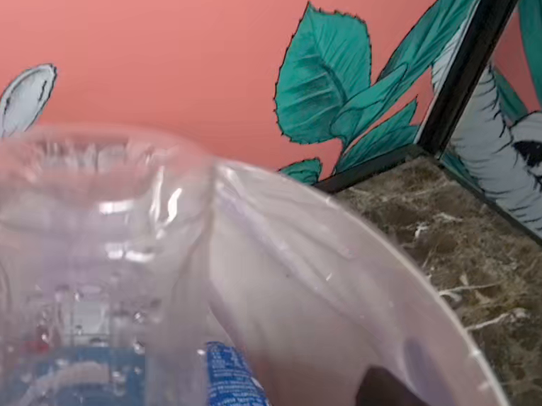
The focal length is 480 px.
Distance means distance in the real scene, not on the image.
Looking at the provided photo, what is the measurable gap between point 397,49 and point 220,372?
525 millimetres

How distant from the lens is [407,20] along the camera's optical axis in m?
0.665

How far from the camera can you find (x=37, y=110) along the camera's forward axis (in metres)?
0.397

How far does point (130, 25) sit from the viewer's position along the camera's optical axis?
40.6 cm

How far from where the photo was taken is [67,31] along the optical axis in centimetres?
37.0

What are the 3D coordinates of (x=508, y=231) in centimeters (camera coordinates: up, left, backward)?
(-2.5, -28.2, -74.8)

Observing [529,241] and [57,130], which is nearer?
[57,130]

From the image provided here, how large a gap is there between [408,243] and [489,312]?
0.102m

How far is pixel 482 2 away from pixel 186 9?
1.500 feet

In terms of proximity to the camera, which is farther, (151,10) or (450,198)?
(450,198)

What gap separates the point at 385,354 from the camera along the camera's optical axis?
11.44 inches

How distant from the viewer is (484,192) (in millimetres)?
867

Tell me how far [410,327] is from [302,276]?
66 mm

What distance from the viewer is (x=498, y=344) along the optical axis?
63.2 cm

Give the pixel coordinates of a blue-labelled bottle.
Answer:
(87,337)

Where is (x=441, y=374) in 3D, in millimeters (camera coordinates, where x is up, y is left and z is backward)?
(-67, -68, -258)

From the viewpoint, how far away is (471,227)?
29.18 inches

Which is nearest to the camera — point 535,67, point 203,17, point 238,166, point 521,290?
point 238,166
